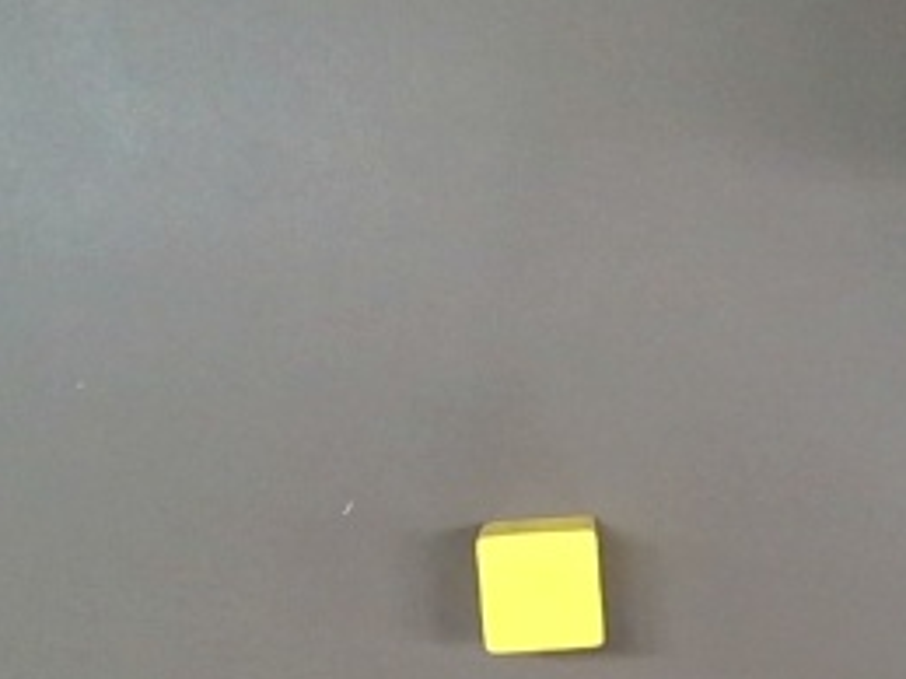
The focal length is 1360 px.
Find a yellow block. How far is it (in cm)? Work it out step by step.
Location: (540, 589)
Endpoints: (537, 521), (544, 653)
Size in pixels = sqrt((544 - 537)**2 + (653 - 521)**2) = 132 px
True size ~ 5.5 cm
Distance = focal length * true size / size in pixels = 1360 * 5.5 / 132 = 56.7 cm
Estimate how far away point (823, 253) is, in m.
0.592
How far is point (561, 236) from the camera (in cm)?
59.3
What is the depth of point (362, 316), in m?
0.597
